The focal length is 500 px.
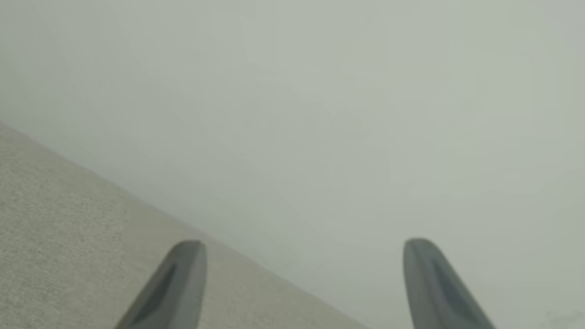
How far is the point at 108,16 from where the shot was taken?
1.818 ft

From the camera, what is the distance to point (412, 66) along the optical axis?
61.1 cm

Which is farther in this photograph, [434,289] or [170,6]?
[170,6]

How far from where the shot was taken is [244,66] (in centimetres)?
58.9

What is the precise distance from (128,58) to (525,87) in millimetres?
479

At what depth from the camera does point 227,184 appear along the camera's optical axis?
64.3 cm

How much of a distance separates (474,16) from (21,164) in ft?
1.631

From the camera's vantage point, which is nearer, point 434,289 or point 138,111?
point 434,289

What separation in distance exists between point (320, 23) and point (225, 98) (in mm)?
137

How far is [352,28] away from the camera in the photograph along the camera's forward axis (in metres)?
0.587

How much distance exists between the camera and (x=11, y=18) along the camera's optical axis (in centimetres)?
54.5

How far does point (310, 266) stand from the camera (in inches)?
27.80

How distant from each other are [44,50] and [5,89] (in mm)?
63

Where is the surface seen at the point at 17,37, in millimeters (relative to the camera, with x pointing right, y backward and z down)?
(-287, -552, -132)

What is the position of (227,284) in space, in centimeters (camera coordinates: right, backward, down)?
(-5.6, -42.8, 10.4)

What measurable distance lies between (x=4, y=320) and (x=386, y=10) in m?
0.484

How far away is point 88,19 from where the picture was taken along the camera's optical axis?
55.3 centimetres

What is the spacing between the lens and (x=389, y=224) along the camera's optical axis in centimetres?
69.3

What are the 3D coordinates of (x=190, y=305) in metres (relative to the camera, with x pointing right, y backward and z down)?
(-0.019, -0.092, 0.026)

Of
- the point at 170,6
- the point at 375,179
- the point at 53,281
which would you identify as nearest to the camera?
the point at 53,281

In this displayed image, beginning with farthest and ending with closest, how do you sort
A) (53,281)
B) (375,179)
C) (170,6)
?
(375,179), (170,6), (53,281)

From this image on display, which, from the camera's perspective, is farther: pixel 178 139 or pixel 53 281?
pixel 178 139

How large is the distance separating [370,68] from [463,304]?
54.8 centimetres
